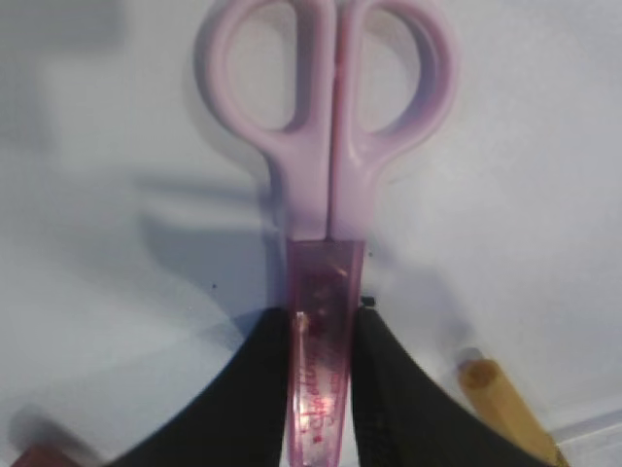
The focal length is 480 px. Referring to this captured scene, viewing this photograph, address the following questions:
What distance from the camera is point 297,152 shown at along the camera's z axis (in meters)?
0.102

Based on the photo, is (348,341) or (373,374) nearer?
(373,374)

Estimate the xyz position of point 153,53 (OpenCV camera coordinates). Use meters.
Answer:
(-0.032, -0.033, 0.097)

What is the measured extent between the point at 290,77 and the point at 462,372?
0.087 metres

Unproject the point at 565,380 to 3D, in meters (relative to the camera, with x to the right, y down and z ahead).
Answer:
(0.070, 0.045, 0.133)

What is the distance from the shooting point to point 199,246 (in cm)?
11.0

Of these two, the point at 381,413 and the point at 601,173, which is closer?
the point at 381,413

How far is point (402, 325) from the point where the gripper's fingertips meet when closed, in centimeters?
2.1

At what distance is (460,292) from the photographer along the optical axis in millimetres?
121

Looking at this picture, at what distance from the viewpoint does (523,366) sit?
0.129m

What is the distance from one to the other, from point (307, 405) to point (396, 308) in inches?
1.31

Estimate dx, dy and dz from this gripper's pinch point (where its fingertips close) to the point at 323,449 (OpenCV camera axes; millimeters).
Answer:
(1, 30, 7)

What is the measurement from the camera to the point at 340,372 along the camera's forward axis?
0.119 m

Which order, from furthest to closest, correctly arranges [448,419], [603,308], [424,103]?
[603,308] → [424,103] → [448,419]

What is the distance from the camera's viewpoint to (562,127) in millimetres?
112

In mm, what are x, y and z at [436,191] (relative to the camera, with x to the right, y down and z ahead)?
(29, -6, 112)

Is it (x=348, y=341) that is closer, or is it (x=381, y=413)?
(x=381, y=413)

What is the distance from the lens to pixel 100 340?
11.4 centimetres

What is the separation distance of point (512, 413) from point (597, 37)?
0.300ft

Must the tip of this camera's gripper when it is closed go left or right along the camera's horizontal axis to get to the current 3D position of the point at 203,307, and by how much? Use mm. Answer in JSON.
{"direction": "left", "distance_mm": 28}

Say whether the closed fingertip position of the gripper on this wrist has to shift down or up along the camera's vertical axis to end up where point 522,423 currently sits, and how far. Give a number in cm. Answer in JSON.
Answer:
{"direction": "down", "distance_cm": 2.1}

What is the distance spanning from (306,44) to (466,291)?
0.233 feet

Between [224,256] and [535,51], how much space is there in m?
0.083

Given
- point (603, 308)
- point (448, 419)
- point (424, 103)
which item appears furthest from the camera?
point (603, 308)

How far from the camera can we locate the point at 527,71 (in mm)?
107

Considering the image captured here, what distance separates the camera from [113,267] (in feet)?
0.357
